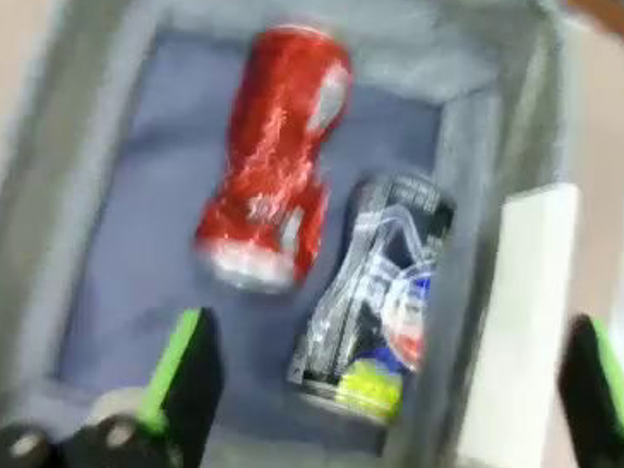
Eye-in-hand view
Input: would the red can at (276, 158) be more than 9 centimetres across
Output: No
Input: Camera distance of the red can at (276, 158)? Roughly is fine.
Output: 11 inches
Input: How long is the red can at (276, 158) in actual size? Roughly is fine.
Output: 5 inches
